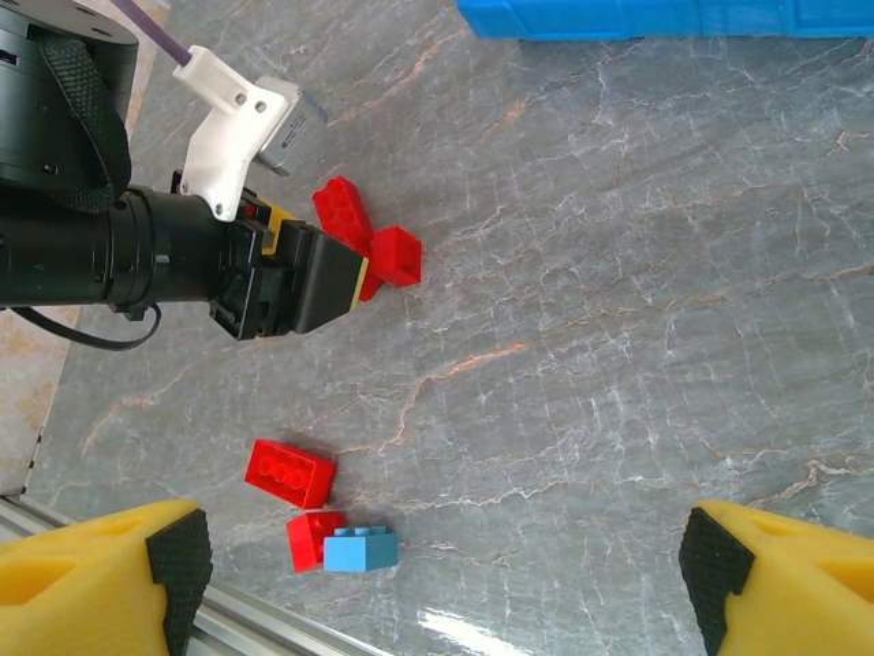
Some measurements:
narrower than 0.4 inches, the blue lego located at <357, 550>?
No
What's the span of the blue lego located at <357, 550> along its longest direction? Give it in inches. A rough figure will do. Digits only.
2
